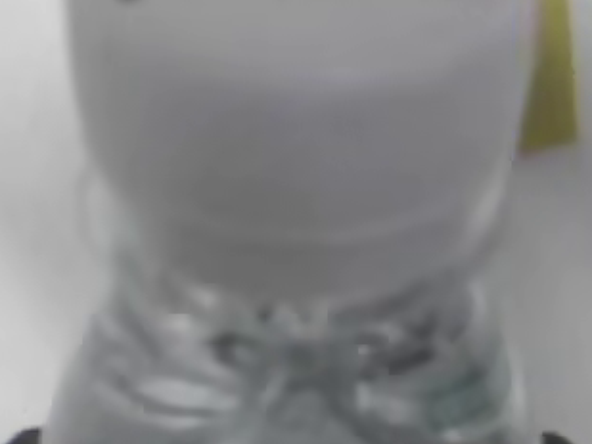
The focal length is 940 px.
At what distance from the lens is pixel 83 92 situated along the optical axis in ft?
0.601

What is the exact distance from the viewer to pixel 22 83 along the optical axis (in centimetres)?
18.3

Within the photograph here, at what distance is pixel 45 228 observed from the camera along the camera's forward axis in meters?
0.191

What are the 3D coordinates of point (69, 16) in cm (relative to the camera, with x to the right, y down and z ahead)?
(-4.3, -4.0, 18.1)

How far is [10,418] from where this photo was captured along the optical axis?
0.662 feet

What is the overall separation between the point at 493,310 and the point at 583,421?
3.3 cm

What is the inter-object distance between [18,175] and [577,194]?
4.44 inches

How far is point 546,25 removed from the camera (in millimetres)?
177

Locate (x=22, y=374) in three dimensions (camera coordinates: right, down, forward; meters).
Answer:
(-0.059, 0.033, 0.199)

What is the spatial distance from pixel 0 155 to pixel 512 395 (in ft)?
0.387

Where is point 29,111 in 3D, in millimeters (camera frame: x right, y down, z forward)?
(-52, -22, 185)

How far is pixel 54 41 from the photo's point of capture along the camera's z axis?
0.181 m

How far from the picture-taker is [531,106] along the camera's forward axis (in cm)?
18.0

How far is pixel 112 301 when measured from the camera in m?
0.195

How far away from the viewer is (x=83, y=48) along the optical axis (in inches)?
7.13
